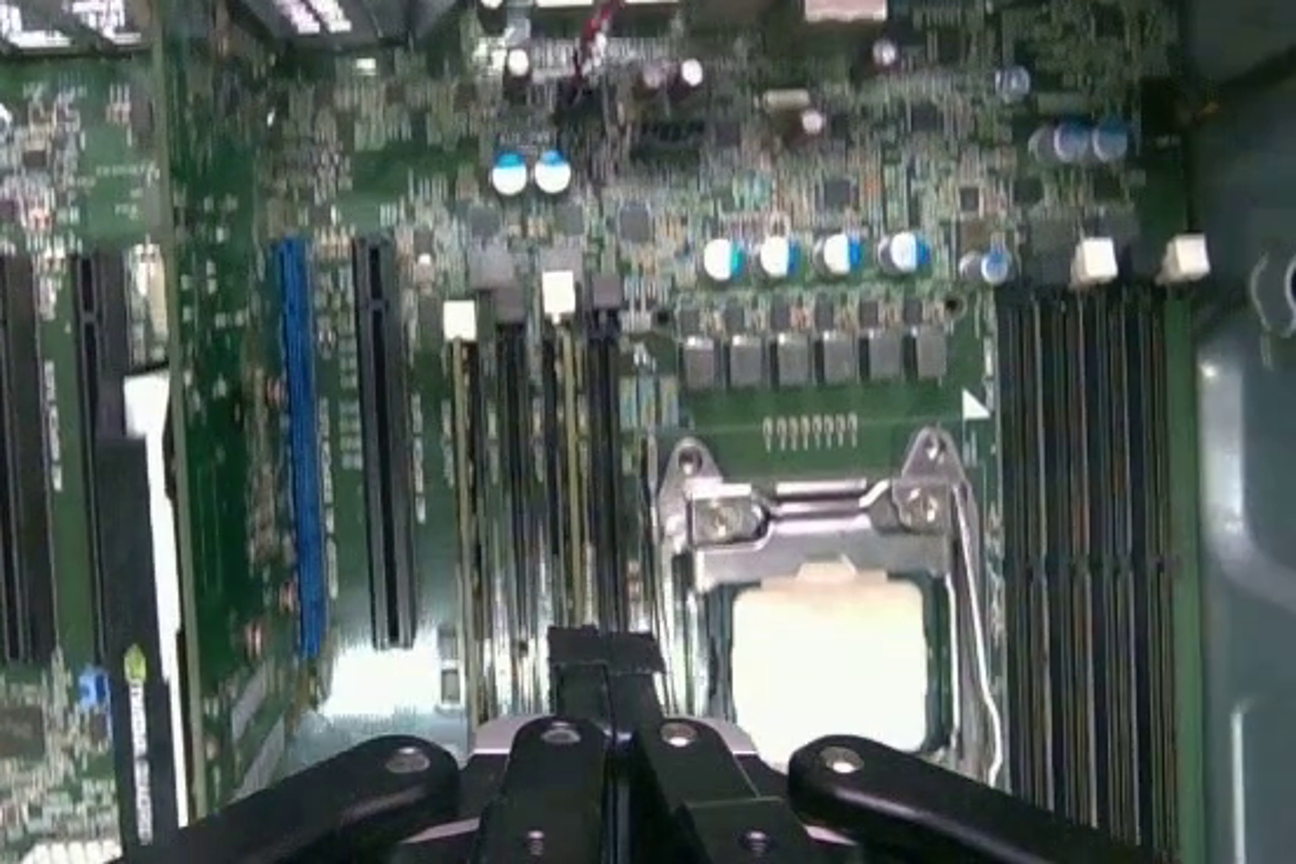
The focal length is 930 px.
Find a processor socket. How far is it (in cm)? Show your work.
Location: (827, 639)
Edges: (662, 616), (981, 603)
Apparent size = √((981 − 662)² + (616 − 603)²) = 319 px
Physical size ≈ 7.2 cm
Depth = focal length × physical size ÷ apparent size = 930 × 7.2 ÷ 319 = 21.0 cm
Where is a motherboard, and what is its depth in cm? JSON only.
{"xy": [827, 137], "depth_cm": 20.6}
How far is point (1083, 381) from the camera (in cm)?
21.1
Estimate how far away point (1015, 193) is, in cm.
21.1
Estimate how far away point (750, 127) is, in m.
0.209
